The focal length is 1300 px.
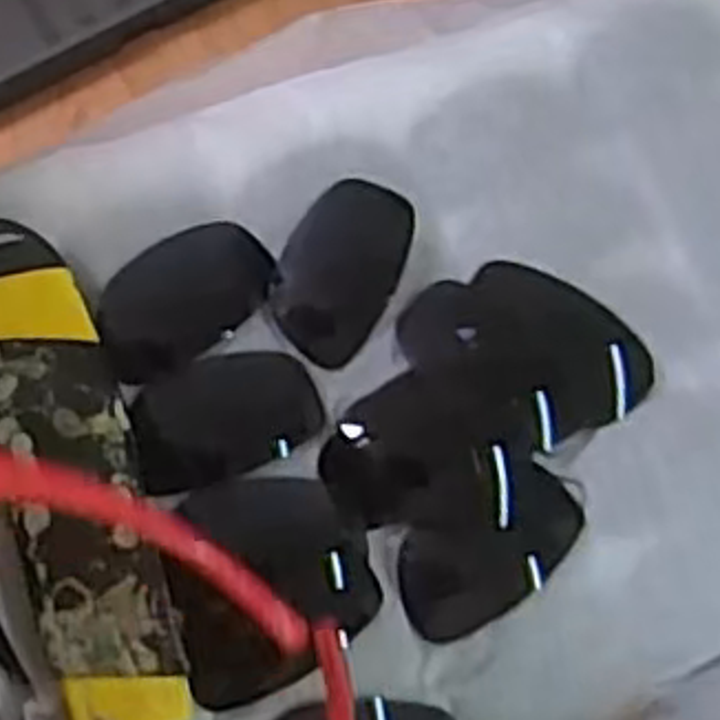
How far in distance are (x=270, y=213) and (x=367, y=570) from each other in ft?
0.34

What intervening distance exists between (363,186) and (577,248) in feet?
0.21

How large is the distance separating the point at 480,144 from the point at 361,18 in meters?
0.07

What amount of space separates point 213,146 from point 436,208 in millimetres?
69

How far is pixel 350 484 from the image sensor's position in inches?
15.12

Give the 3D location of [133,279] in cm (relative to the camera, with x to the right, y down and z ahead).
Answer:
(-6.5, -2.3, 37.0)

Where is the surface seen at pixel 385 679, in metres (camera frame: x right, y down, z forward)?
(0.006, 0.083, 0.351)

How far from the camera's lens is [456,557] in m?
0.38

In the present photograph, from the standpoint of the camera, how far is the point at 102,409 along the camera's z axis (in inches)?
13.34

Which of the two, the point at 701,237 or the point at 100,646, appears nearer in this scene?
the point at 100,646

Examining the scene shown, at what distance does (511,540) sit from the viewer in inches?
15.19

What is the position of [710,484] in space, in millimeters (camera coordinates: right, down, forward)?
(96, 34, 372)

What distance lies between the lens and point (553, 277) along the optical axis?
15.00 inches

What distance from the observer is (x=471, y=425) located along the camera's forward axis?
1.280ft

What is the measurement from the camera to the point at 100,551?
330 mm

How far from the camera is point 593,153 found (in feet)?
1.29

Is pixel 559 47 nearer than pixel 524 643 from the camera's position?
No

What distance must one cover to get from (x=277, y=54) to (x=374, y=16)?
1.44 inches

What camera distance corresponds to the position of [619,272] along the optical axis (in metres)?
0.39

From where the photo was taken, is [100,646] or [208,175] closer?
[100,646]

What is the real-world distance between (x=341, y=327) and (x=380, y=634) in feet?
0.31
